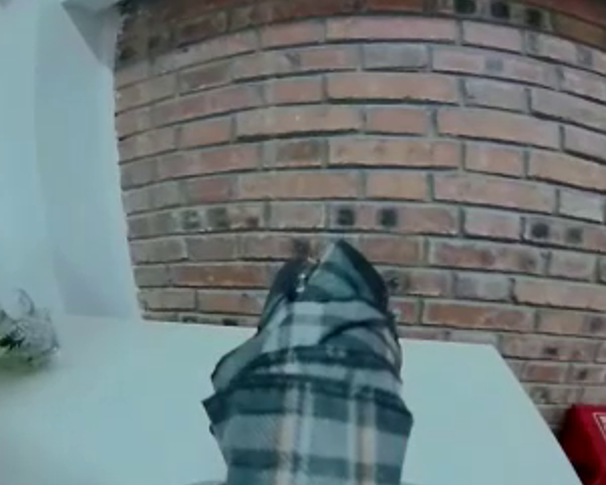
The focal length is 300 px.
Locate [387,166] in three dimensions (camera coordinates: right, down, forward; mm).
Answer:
(153, -144, 564)

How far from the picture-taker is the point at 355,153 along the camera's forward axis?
573 millimetres

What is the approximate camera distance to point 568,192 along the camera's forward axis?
19.41 inches

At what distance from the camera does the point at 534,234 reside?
51.4 centimetres

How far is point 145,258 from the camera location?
0.69 m

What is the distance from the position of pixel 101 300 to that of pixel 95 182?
270mm

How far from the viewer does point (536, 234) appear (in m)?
0.51

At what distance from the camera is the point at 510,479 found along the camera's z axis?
14.7 centimetres

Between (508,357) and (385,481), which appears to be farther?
(508,357)

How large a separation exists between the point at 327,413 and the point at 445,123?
1.934 feet

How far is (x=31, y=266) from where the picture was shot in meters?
0.47

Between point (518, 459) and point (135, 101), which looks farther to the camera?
point (135, 101)

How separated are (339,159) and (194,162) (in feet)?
0.98

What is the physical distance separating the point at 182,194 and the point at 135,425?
521 mm

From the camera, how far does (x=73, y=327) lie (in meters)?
0.46

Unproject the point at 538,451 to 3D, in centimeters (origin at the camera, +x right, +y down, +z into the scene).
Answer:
(19.5, 15.4, 16.8)

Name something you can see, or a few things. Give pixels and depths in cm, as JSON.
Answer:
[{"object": "umbrella", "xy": [315, 423], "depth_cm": 7.1}]
